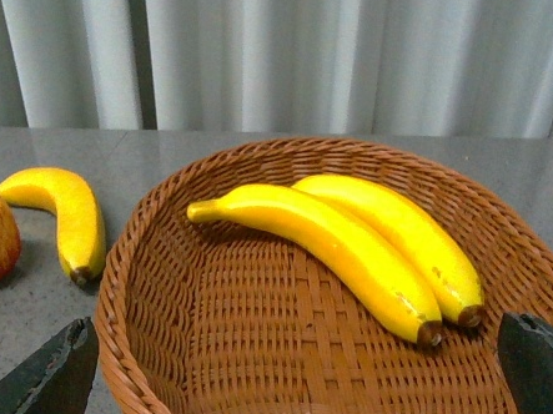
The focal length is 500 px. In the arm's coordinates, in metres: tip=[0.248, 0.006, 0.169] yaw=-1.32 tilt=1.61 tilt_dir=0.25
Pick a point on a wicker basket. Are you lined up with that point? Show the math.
Wicker basket: pixel (257, 379)
Going straight down, the gripper lands: below the picture
Gap right in the picture ≈ -0.004 m
Gap up in the picture ≈ 0.122 m
Picture right, in the arm's axes = (cos(yaw), sin(yaw)) = (cos(-1.32), sin(-1.32)) = (0.248, -0.969)
Picture up, in the arm's axes = (-sin(yaw), cos(yaw)) = (0.969, 0.248)
Move = gap right * picture right + gap up * picture up = -0.004 * (0.248, -0.969) + 0.122 * (0.969, 0.248) = (0.117, 0.034) m
Goal = tip + move = (0.248, 0.006) + (0.117, 0.034) = (0.365, 0.040) m
Distance to move = sqrt(0.117^2 + 0.034^2) = 0.122 m
Lined up (within 0.02 m)? 0.122 >= 0.02, so no
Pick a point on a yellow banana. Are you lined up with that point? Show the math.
Yellow banana: pixel (396, 216)
Going straight down, the gripper lands: below the picture
Gap right in the picture ≈ 0.098 m
Gap up in the picture ≈ 0.238 m
Picture right, in the arm's axes = (cos(yaw), sin(yaw)) = (cos(-1.32), sin(-1.32)) = (0.248, -0.969)
Picture up, in the arm's axes = (-sin(yaw), cos(yaw)) = (0.969, 0.248)
Move = gap right * picture right + gap up * picture up = 0.098 * (0.248, -0.969) + 0.238 * (0.969, 0.248) = (0.255, -0.036) m
Goal = tip + move = (0.248, 0.006) + (0.255, -0.036) = (0.503, -0.030) m
Distance to move = sqrt(0.255^2 + (-0.036)^2) = 0.258 m
Lined up (within 0.02 m)? 0.258 >= 0.02, so no
